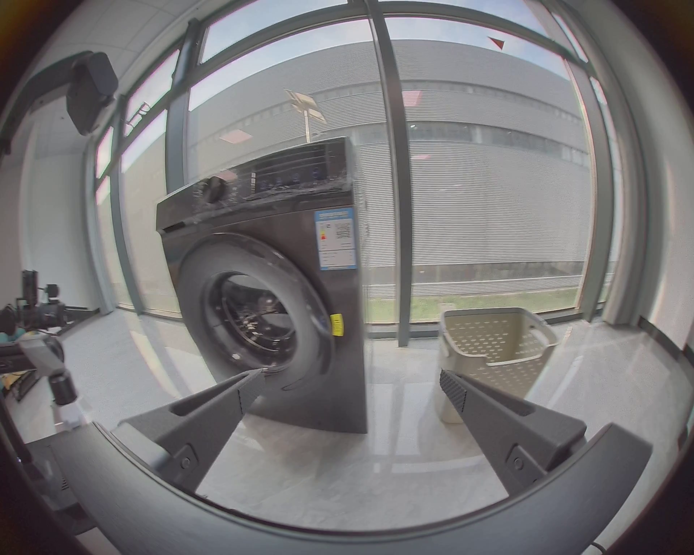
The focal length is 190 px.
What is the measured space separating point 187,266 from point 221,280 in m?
0.118

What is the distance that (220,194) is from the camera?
32.9 cm

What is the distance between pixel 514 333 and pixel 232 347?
1007 millimetres

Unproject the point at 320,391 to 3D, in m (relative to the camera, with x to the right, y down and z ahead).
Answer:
(-0.075, 0.320, 0.471)

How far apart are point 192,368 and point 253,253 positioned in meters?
1.052

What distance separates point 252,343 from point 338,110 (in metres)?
1.111

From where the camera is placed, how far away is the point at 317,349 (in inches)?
16.72

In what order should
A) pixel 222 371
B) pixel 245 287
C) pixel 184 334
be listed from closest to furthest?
pixel 245 287 → pixel 222 371 → pixel 184 334

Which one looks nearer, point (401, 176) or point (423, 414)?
point (423, 414)

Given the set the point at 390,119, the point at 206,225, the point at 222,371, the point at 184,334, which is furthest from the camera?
the point at 184,334

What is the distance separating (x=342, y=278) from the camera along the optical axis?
1.158ft

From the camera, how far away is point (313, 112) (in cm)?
78.3

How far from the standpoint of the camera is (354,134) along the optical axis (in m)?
0.799

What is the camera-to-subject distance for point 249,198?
32.0 centimetres

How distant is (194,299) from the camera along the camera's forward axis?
45.1cm

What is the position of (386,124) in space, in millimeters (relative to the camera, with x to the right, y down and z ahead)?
(190, -740, 749)

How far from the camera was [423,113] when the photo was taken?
2.157 feet

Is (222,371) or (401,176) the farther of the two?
(401,176)

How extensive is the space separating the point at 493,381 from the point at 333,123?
1256mm

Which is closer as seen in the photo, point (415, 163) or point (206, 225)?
point (206, 225)

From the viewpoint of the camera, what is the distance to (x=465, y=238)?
2.724ft

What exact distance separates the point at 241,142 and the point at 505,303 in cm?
183.2

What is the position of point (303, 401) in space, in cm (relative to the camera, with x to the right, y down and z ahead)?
(-13.5, 37.9, 50.0)
